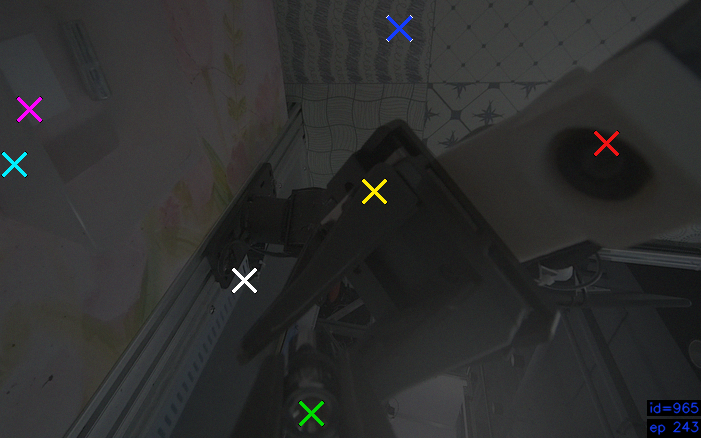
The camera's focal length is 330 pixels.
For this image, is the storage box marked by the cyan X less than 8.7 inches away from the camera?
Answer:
Yes
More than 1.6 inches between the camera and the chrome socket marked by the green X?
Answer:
Yes
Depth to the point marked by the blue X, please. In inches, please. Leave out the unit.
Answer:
22.9
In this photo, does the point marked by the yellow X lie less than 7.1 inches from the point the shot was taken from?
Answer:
Yes
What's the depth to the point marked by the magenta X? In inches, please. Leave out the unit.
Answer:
6.8
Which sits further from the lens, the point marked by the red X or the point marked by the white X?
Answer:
point marked by the white X
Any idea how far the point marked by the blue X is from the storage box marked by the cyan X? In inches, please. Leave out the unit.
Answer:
23.2
